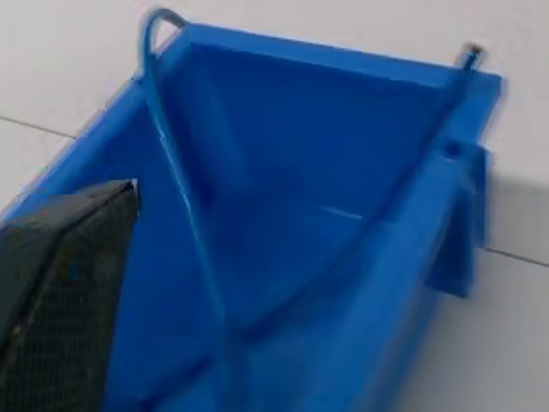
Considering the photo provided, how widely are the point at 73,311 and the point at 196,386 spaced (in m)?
0.175

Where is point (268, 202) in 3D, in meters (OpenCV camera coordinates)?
(-0.002, -0.002, 0.285)

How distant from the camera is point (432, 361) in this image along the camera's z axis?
23.4 centimetres

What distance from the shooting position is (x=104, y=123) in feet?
0.774

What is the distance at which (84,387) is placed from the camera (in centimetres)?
8.2

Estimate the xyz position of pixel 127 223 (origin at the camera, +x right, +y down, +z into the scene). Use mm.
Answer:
(-20, 2, 100)

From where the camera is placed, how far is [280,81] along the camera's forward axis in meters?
0.243

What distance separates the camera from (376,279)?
182 millimetres

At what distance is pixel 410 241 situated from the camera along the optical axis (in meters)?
0.186

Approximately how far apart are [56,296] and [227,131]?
8.07 inches

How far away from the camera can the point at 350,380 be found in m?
0.167

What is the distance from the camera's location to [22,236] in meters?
0.077

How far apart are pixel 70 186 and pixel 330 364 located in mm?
104

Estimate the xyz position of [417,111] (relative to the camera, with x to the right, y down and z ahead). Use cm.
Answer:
(4.7, -3.1, 22.5)

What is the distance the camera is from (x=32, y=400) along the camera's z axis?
6.7 centimetres
